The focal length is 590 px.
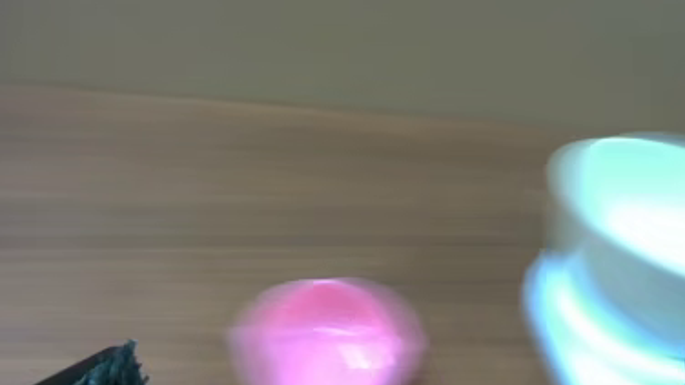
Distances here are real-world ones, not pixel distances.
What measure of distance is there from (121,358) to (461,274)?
33.7cm

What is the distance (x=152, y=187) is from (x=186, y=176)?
2.8 centimetres

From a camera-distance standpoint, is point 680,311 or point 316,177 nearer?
point 680,311

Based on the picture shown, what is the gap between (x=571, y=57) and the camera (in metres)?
0.609

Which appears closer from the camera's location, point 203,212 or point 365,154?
point 203,212

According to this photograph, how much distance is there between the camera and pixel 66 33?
580mm

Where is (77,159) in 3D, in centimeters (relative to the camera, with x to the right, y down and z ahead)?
(-20.0, -2.6, 48.8)

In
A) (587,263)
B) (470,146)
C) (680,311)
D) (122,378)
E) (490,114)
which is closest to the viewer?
(122,378)

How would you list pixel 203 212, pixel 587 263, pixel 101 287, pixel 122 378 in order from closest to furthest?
pixel 122 378 < pixel 587 263 < pixel 101 287 < pixel 203 212

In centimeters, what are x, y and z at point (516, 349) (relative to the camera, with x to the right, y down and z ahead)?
(10.6, 9.5, 35.0)

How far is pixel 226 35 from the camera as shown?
1.920 feet

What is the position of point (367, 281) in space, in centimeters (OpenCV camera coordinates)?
(1.8, 5.8, 39.3)

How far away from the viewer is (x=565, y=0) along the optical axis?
1.891 ft

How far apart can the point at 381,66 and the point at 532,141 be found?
0.592 feet

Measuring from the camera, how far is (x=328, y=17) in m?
0.580

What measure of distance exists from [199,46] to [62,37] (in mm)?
120

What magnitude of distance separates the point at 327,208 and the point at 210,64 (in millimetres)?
226

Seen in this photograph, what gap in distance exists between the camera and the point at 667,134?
2.177ft

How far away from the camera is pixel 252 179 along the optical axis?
1.609 feet

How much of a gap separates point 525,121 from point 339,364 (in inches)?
16.59

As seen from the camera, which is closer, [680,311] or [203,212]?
[680,311]

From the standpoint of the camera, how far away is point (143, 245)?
405mm

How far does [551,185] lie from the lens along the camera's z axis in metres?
0.533
